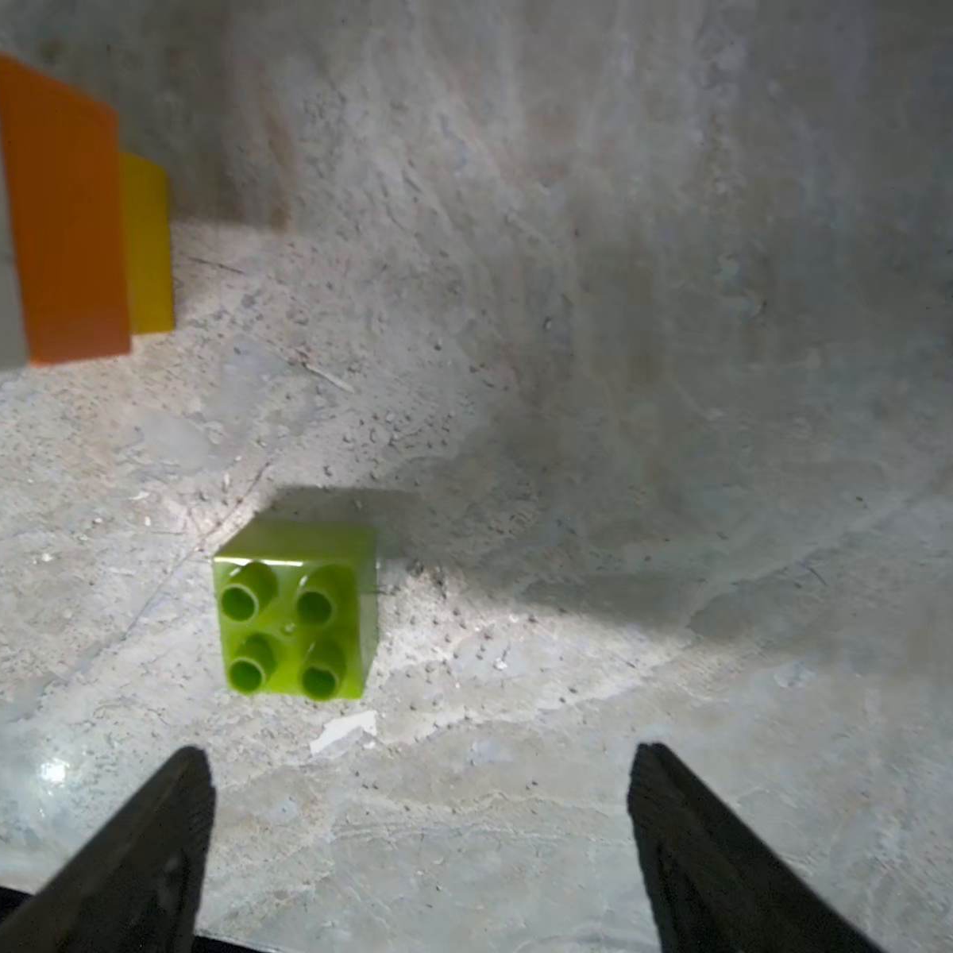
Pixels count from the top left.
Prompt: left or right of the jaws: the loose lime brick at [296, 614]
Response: left

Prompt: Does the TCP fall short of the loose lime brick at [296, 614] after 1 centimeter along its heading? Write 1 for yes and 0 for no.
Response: 1

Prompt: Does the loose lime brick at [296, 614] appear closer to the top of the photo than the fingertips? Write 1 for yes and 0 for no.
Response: 1

